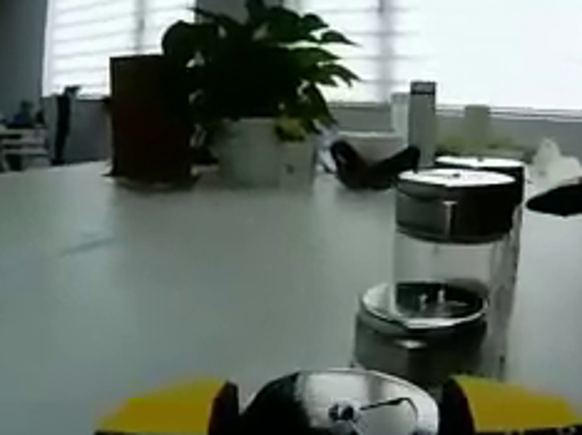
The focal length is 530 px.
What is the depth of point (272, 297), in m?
0.405
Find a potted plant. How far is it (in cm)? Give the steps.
Location: (259, 70)
Endpoints: (193, 109), (347, 69)
Size in the image = √((347 - 193)² + (109 - 69)²) = 159 px
Physical size ≈ 30.7 cm
Depth = focal length × physical size / size in the image = 530 × 30.7 / 159 = 102.3 cm
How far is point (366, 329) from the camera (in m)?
0.160
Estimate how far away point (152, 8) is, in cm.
324.4
